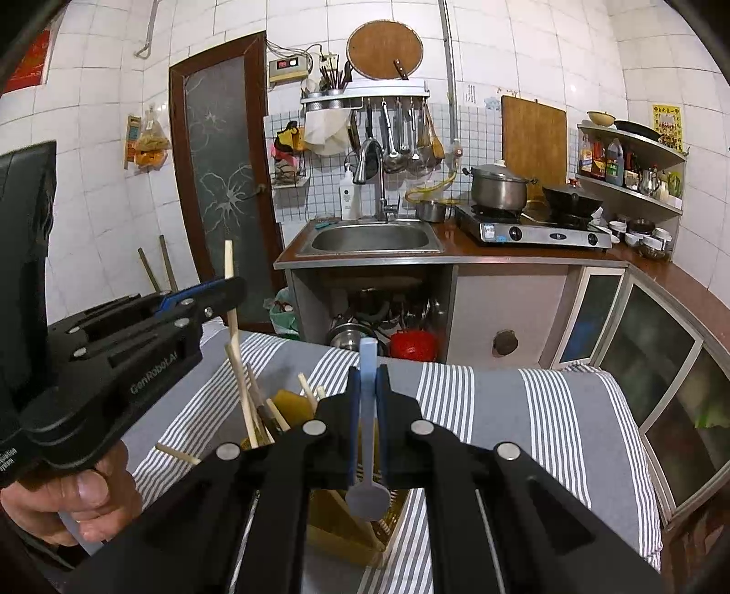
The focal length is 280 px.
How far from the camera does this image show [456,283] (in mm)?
1000

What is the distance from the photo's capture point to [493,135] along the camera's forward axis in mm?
1154

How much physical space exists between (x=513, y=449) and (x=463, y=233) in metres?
1.16

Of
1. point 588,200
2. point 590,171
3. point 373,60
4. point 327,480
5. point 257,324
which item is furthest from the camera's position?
point 257,324

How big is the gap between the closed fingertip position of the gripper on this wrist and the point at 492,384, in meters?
0.36

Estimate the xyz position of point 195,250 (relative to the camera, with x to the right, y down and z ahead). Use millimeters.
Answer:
(-1089, -322, 1537)

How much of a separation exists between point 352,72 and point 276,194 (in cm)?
75.9

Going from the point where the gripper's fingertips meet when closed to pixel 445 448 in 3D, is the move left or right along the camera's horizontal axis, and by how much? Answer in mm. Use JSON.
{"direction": "right", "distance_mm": 21}

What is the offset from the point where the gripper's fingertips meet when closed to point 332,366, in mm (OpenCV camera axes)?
(-57, 77, 342)

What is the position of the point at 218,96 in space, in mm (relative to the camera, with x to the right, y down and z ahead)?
(-806, -1117, 1078)

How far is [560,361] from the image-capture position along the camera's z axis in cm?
113.4

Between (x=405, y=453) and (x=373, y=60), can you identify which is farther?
(x=373, y=60)

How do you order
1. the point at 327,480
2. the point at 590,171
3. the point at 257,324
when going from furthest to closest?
the point at 257,324 → the point at 590,171 → the point at 327,480

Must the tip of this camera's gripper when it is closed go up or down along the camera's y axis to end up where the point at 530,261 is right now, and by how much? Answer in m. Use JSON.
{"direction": "up", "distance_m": 0.177}

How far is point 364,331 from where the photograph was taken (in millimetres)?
1297

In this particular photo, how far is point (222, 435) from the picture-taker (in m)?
0.34

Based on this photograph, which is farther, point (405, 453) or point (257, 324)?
point (257, 324)

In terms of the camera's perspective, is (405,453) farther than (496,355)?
No

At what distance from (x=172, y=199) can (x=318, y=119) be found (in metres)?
1.05

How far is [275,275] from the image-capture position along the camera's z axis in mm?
1604

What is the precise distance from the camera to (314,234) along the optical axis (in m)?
1.17

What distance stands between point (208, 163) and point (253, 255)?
0.63 meters

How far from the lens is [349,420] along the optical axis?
0.288 ft

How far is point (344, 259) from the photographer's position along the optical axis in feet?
2.95

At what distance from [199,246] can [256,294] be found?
1.633 feet

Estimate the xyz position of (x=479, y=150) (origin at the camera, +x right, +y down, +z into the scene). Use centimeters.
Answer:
(58.0, -76.7, 120.3)

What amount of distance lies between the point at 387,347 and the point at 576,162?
60.72 inches
